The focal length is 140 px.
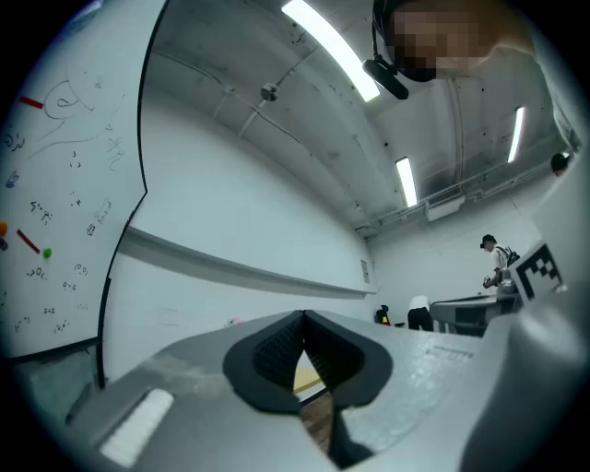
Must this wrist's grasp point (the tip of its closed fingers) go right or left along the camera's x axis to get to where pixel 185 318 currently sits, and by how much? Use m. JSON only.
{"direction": "left", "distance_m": 0.760}

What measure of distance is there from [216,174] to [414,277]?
4.160 metres

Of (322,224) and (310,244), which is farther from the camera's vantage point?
(322,224)

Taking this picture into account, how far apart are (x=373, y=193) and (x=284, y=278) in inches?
97.73

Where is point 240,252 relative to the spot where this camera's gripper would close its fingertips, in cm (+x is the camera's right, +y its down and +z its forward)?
(-46.0, 6.4, 92.7)

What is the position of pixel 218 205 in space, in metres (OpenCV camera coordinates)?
(-0.651, -0.261, 1.026)

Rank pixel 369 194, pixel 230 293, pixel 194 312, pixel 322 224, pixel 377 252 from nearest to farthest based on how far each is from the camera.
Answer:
1. pixel 194 312
2. pixel 230 293
3. pixel 322 224
4. pixel 369 194
5. pixel 377 252

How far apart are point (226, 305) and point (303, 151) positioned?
6.646 feet

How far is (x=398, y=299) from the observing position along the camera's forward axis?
2765mm

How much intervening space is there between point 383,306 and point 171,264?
370.4 cm

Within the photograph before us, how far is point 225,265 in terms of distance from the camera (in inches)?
41.68

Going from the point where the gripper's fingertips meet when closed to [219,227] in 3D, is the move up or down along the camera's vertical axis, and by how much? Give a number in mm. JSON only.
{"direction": "up", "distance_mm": 129}

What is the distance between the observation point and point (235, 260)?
985 millimetres

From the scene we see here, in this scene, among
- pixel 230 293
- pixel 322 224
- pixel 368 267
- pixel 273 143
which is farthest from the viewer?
pixel 368 267

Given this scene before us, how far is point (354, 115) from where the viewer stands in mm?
1443

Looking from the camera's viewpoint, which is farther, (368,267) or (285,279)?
(368,267)

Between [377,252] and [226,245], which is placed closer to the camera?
[226,245]

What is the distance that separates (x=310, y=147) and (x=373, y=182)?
141.4 cm

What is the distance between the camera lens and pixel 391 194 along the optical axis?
2488 mm

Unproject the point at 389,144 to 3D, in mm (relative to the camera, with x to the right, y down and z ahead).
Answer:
(1521, -1551, 1815)

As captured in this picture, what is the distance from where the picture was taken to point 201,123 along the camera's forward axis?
110.8cm

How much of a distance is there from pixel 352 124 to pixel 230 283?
94.89 inches

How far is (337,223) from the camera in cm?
269.3

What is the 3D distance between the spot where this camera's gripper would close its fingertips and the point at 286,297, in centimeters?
141.0

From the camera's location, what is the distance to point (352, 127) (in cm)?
159.7

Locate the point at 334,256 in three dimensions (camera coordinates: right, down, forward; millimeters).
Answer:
(561, 304, 2108)

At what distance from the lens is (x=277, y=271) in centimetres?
123.8
